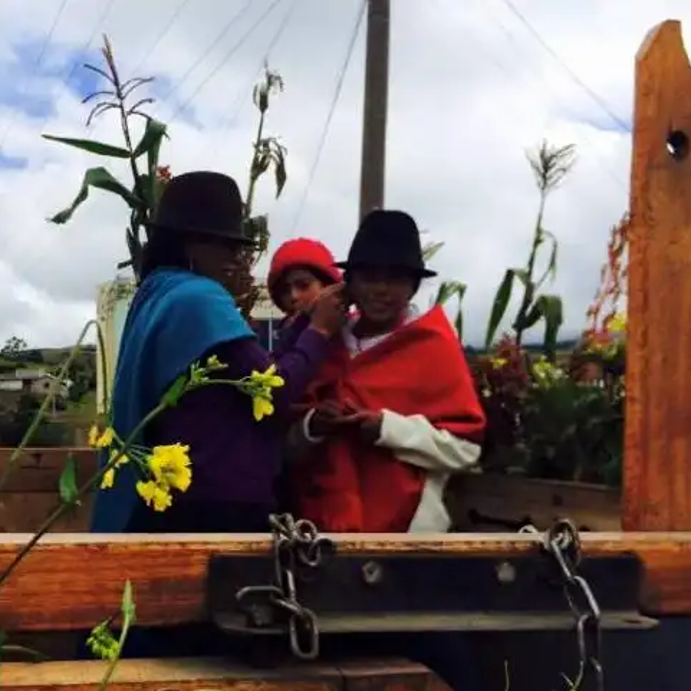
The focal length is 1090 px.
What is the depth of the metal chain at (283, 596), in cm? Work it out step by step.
Opposite edges: (273, 514), (313, 659)
Actual span ≈ 19.8 cm
Span in pixels = sqrt((313 - 273)^2 + (659 - 514)^2) = 150 px
Distance from the camera = focal length * actual span / span in pixels = 1090 * 19.8 / 150 = 143.9 cm
